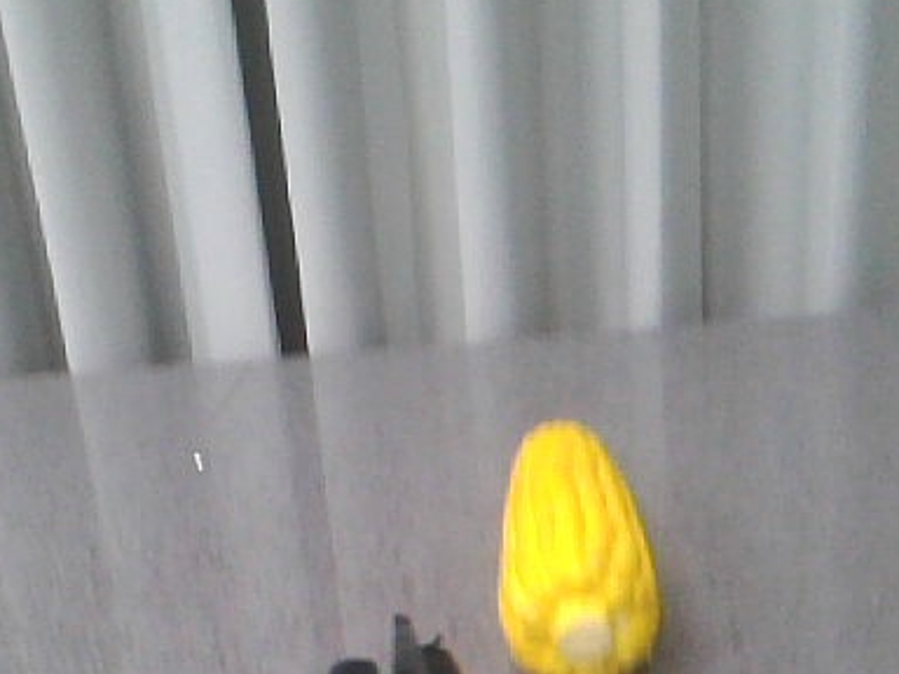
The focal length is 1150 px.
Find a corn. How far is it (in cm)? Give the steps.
Location: (579, 590)
Opposite edges: (502, 558), (652, 558)
Size in pixels = 652 - 502 = 150 px
Real size: about 4.8 cm
Distance = focal length * real size / size in pixels = 1150 * 4.8 / 150 = 36.8 cm
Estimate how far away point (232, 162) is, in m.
0.767
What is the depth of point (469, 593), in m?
0.435
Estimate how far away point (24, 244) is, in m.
0.823
